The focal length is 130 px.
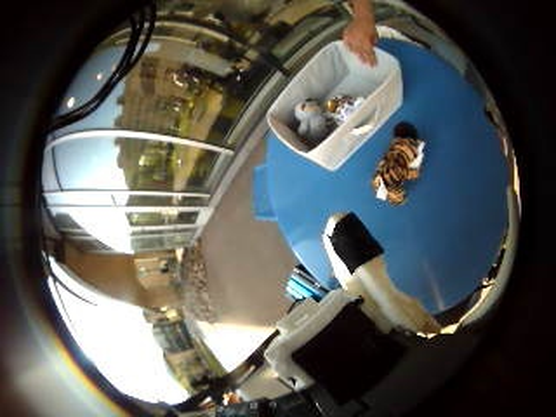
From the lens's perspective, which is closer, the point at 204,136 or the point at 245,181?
the point at 204,136

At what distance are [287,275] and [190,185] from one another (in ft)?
7.035

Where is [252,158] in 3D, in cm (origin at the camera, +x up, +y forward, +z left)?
(69.5, 189.1, 33.8)

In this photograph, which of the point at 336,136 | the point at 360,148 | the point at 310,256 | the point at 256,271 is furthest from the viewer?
the point at 256,271

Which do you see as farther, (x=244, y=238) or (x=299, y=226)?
(x=244, y=238)

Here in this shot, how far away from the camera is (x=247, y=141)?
1.702 m

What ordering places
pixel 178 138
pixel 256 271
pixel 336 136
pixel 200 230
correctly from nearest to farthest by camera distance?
pixel 336 136 → pixel 178 138 → pixel 256 271 → pixel 200 230

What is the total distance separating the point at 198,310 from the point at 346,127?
6913 mm

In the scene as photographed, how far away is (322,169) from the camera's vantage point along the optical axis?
0.410 metres

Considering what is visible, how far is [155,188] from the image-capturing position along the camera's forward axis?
1722 mm

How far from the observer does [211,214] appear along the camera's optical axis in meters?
2.917

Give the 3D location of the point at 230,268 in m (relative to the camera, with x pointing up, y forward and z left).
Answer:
(-1.252, 2.387, 0.898)

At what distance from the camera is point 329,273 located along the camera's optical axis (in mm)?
390

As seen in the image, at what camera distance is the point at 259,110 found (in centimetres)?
140.4

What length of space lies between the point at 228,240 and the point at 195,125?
1983 millimetres

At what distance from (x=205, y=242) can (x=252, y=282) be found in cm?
204.6

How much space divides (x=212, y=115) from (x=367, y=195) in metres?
1.826

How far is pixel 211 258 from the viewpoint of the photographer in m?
3.044

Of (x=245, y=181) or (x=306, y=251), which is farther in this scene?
(x=245, y=181)

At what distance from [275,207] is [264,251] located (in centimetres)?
133.1

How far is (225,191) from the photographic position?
2438mm

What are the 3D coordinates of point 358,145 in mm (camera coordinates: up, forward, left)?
(172, 314, -236)

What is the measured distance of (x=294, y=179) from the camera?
48.6 cm
